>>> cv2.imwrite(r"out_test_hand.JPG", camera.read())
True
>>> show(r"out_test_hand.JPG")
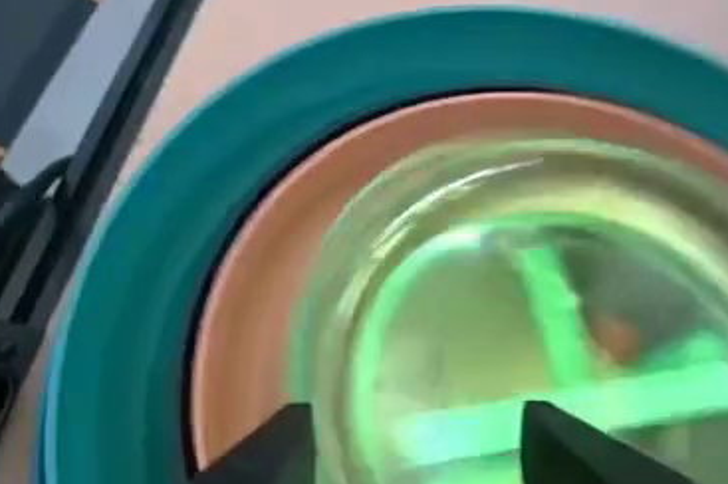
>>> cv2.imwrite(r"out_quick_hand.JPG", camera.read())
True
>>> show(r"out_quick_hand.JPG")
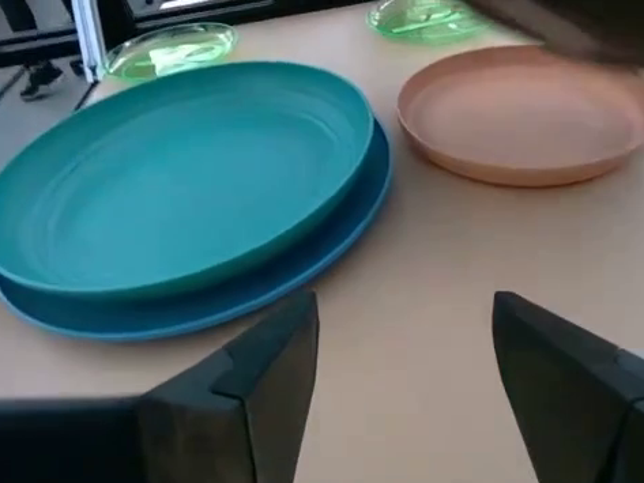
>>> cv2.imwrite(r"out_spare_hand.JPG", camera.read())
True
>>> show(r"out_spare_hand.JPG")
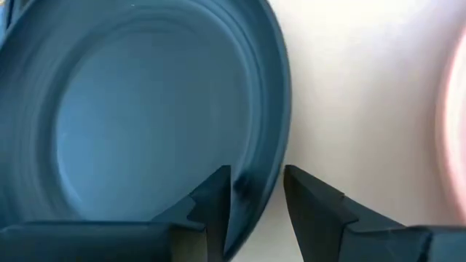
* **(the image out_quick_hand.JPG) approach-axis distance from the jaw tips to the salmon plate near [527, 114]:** 0.267 m
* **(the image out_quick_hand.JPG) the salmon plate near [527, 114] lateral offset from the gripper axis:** Right: 0.115 m
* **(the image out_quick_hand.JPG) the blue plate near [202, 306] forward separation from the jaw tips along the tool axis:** 0.099 m
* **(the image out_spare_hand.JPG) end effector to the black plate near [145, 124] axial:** 0.041 m
